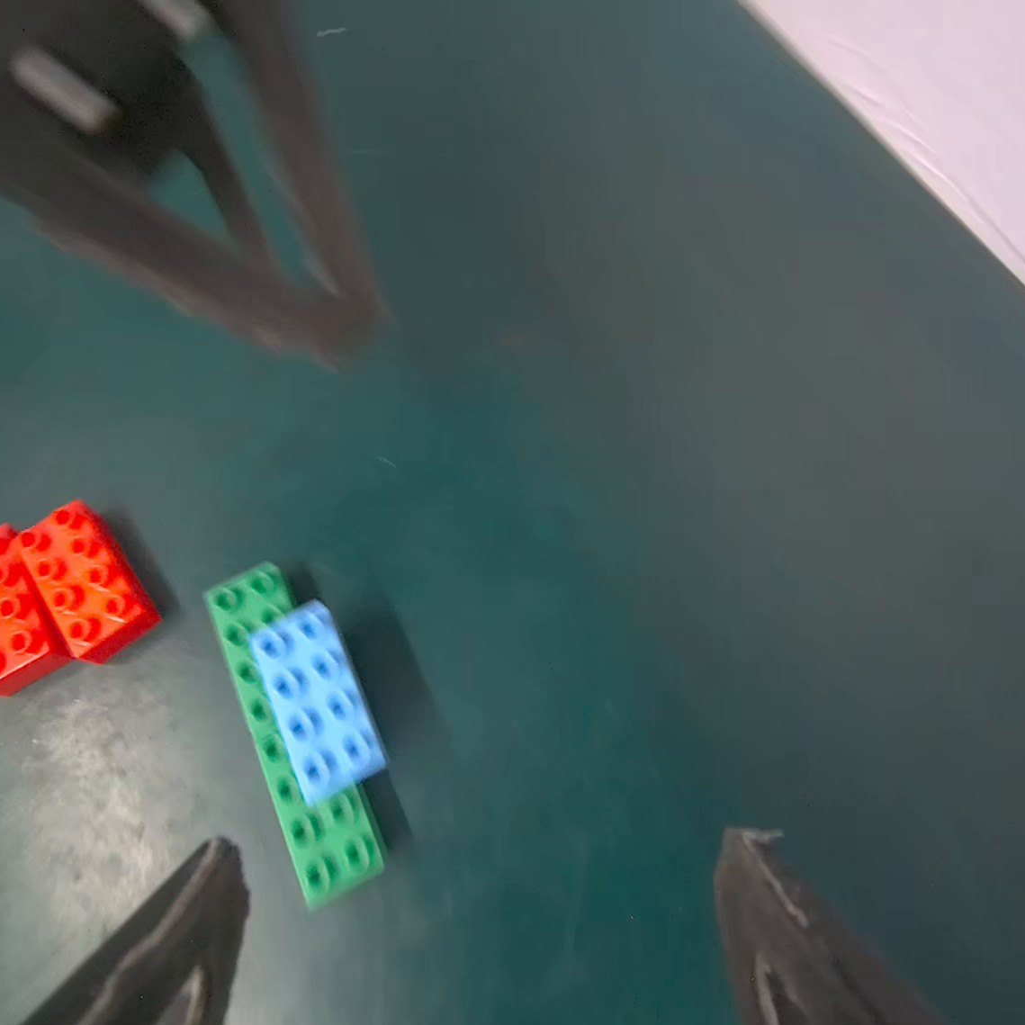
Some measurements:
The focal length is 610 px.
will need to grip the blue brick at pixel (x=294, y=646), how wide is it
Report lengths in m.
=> approx. 0.034 m
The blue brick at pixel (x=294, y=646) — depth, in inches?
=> approx. 10.0 in
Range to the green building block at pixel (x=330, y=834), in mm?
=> approx. 251 mm
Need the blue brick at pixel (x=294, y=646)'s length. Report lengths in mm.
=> approx. 70 mm
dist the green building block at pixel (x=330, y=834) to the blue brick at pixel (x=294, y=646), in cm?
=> approx. 7.4 cm
